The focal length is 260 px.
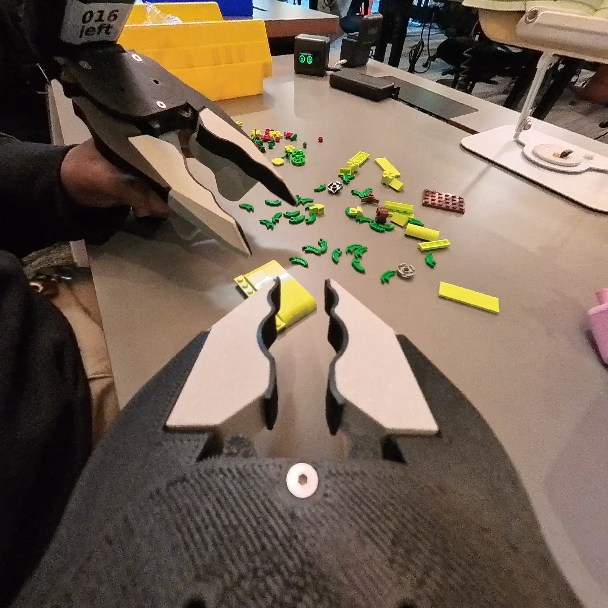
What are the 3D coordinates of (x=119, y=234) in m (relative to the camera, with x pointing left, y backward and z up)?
(0.187, -0.259, 0.071)

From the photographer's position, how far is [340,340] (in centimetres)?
10.2

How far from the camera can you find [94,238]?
24.7 cm

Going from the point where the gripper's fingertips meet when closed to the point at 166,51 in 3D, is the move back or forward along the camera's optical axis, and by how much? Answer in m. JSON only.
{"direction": "forward", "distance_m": 0.242}

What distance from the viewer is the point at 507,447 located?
0.156m

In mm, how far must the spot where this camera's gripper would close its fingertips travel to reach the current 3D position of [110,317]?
162

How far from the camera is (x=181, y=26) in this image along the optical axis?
0.383m

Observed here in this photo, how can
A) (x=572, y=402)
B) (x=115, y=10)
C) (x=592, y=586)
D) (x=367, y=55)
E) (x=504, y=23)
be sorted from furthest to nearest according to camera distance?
(x=367, y=55) → (x=504, y=23) → (x=572, y=402) → (x=115, y=10) → (x=592, y=586)

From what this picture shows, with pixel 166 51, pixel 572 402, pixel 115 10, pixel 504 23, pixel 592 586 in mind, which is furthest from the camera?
pixel 166 51

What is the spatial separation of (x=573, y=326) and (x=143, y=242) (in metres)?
0.392

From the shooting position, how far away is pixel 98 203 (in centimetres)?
22.1

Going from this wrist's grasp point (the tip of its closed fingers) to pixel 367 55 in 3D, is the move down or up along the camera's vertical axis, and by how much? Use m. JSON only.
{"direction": "up", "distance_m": 0.623}

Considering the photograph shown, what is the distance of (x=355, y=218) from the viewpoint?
28.7 cm

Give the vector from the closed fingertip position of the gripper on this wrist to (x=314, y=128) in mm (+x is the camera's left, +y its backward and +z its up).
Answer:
(-18, -274, 279)

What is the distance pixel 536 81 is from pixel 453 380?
425 mm

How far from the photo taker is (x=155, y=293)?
8.54 inches

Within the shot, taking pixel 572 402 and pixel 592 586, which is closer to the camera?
pixel 592 586

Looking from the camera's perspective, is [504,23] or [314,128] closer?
[504,23]

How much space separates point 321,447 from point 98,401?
156mm

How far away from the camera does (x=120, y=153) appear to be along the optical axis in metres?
0.156

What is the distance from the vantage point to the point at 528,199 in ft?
1.056

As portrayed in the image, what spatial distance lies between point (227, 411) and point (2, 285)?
0.698 feet

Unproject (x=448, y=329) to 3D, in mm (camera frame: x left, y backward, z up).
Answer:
(-117, -206, -21)

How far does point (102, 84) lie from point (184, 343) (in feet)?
0.573

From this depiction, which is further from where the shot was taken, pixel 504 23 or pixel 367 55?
pixel 367 55

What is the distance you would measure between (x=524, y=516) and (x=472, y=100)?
747mm

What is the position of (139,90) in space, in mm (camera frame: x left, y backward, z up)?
(112, -174, 145)
